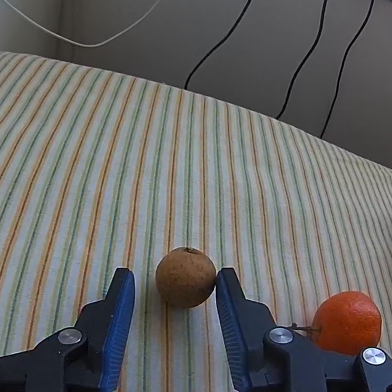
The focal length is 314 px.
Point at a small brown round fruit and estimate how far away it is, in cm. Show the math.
Location: (185, 276)
Opposite edges: (163, 257), (208, 298)
Size in pixels = sqrt((208 - 163)**2 + (298 - 257)**2) = 61 px
Physical size ~ 2.4 cm
Depth = focal length * physical size / size in pixels = 314 * 2.4 / 61 = 12.4 cm
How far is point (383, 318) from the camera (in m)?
0.151
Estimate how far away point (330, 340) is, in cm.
11.6
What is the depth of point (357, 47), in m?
0.324
